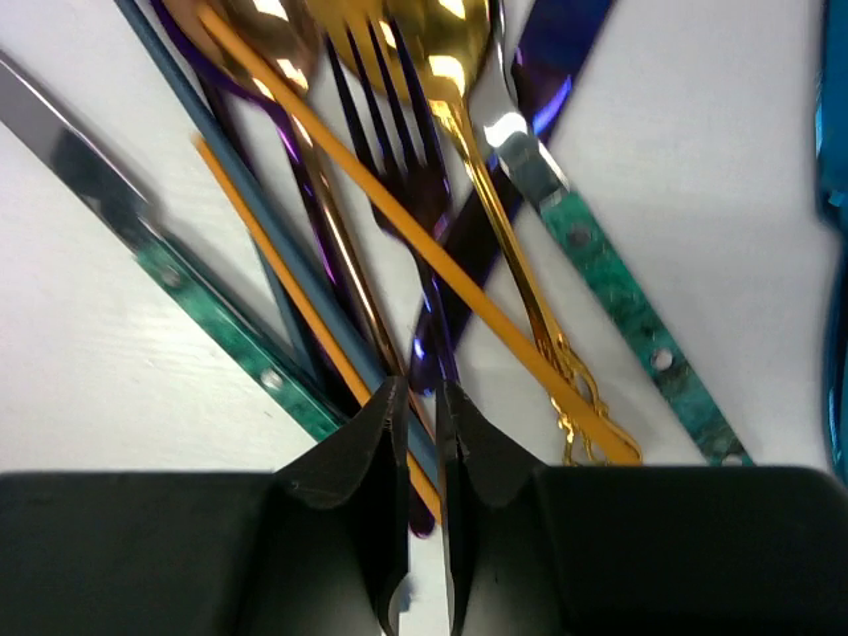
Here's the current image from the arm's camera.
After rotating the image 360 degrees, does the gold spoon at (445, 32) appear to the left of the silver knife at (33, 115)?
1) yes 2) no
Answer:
2
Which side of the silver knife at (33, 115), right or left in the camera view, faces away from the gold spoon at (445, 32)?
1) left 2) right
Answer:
1
